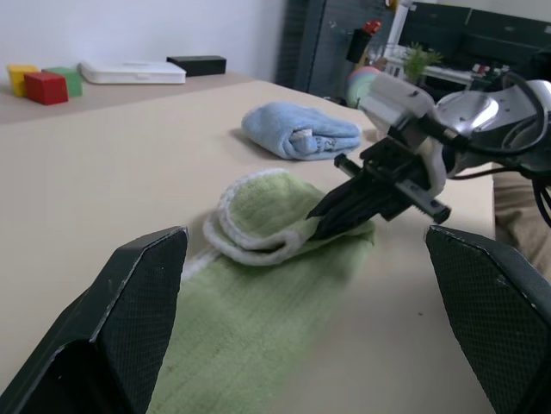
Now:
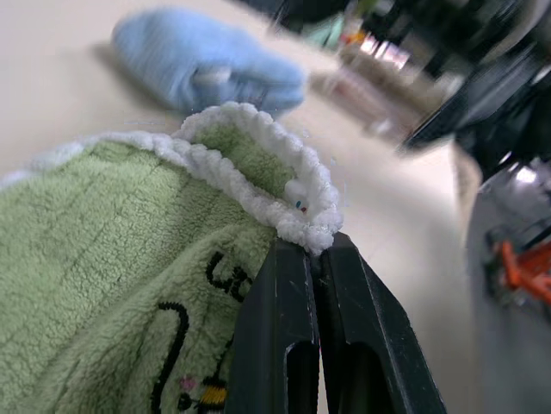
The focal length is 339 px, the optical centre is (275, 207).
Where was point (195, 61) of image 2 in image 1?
[291, 129]
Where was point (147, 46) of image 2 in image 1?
[263, 125]
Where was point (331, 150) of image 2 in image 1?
hidden
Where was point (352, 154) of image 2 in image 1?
hidden
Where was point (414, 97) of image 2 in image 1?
hidden
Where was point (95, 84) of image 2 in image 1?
[236, 150]
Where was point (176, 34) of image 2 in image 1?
[279, 116]
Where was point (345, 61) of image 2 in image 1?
hidden
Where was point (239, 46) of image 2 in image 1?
[315, 117]
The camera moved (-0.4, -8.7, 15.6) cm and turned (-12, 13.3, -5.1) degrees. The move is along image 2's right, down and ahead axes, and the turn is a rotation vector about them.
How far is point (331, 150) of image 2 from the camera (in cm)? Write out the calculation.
Match in image 1: hidden, so can't triangulate
Depth ≈ 34.5 cm
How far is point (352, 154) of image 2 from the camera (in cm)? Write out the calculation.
Match in image 1: hidden, so can't triangulate
Depth ≈ 36.0 cm
